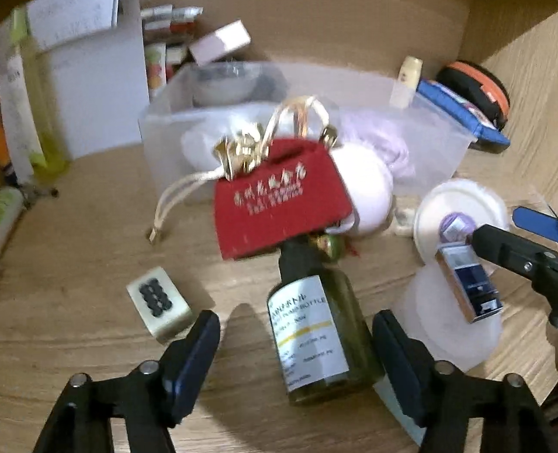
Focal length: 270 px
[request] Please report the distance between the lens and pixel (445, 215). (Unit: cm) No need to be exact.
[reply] 14
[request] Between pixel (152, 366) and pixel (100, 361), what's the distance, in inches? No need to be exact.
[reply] 3
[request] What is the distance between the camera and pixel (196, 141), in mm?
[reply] 157
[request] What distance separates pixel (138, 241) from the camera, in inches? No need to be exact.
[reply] 7
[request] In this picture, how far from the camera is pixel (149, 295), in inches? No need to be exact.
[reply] 5
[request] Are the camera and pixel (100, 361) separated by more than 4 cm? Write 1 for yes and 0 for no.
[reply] 1
